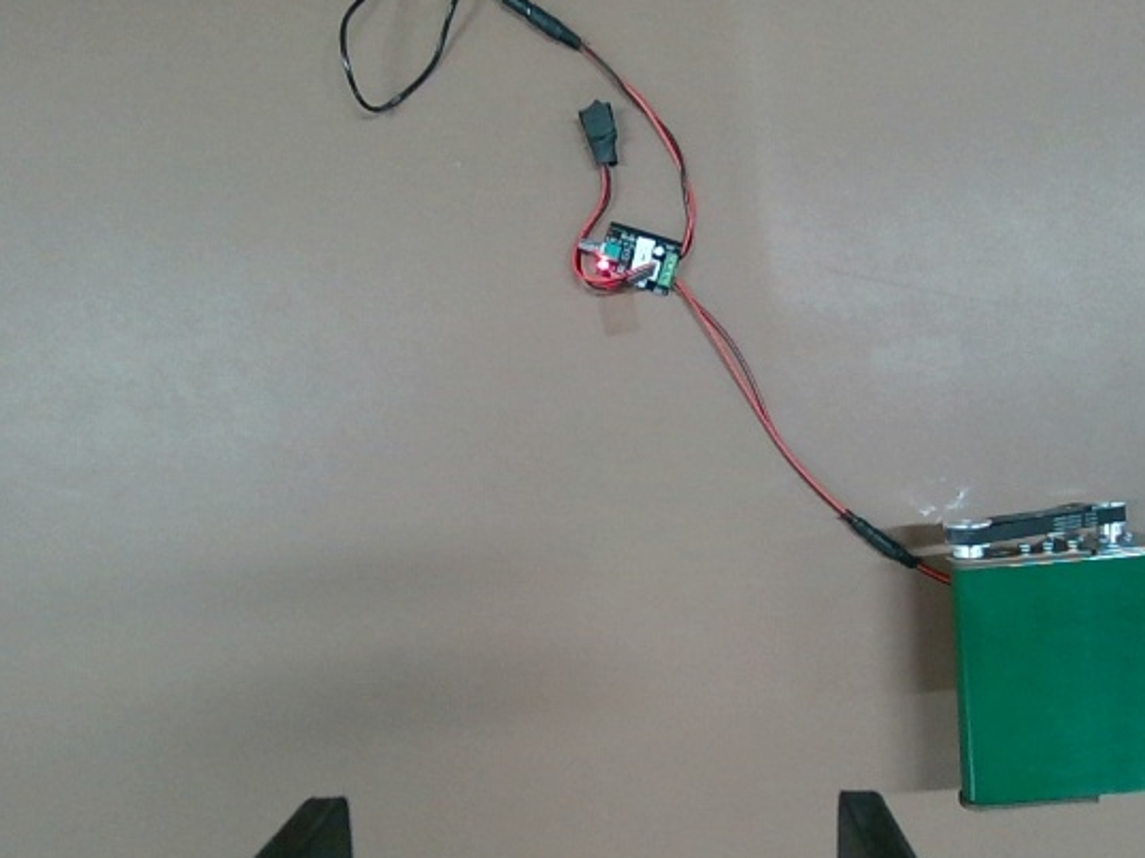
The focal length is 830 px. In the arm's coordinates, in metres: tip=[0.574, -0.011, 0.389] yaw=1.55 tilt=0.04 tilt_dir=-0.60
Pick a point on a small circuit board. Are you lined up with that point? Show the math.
Small circuit board: at (633, 260)
Spot straight below the gripper: (649, 522)
Offset right in the image ≈ -0.007 m
Offset up in the image ≈ 0.171 m
Image right, in the arm's axes = (cos(yaw), sin(yaw)) = (cos(1.55), sin(1.55)) = (0.021, 1.000)
Image up, in the arm's axes = (-sin(yaw), cos(yaw)) = (-1.000, 0.021)
Move = offset right × image right + offset up × image up = -0.007 × (0.021, 1.000) + 0.171 × (-1.000, 0.021) = (-0.171, -0.003) m
Target = tip + move = (0.574, -0.011) + (-0.171, -0.003) = (0.403, -0.014) m
Length of the move = √((-0.171)² + (-0.003)²) = 0.171 m
Lined up (within 0.02 m)? 0.171 ≥ 0.02, so no
